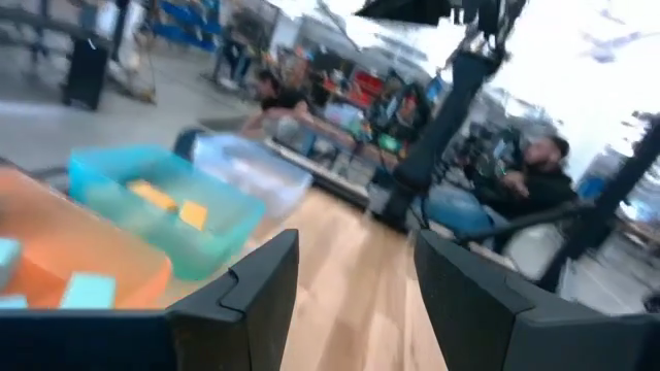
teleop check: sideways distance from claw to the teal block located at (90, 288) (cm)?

19.1 centimetres left

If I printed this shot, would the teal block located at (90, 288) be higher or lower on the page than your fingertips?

lower

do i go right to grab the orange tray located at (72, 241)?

nope

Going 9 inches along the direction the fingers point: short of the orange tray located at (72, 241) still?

nope

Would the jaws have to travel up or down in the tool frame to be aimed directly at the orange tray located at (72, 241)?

down

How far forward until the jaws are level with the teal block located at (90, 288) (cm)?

10.9 centimetres

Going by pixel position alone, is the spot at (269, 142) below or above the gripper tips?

above

